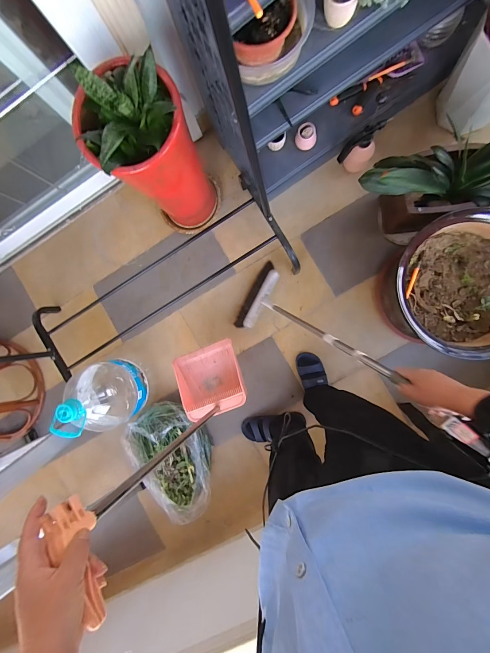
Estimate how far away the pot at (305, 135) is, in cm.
105.1
